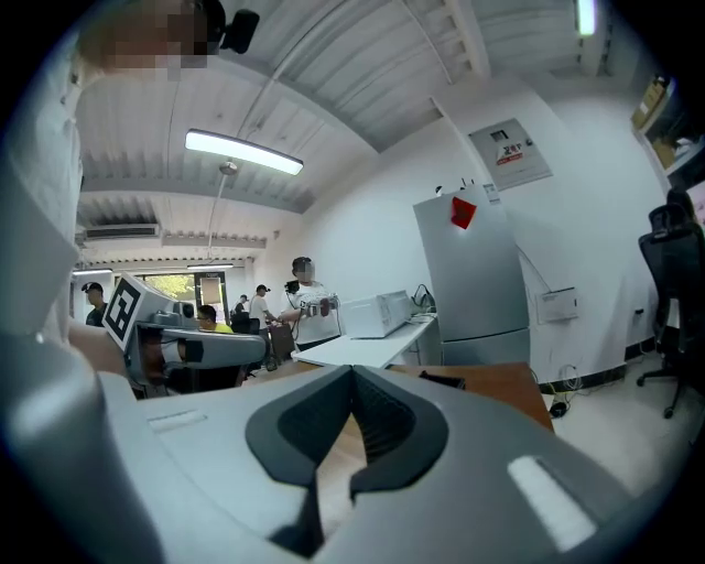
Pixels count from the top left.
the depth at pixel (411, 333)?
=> Estimated at 0.95 m.
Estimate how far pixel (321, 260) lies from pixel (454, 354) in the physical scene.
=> Around 2.22 m, point to point.
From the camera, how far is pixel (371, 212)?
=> About 1.98 m.
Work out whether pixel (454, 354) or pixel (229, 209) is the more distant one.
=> Pixel (229, 209), I'd say.
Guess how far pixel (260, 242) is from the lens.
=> 3.93 m, roughly.
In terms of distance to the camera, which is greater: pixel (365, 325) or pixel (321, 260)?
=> I'd go with pixel (321, 260).
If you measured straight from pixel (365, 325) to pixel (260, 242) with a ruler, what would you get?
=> 4.04 m
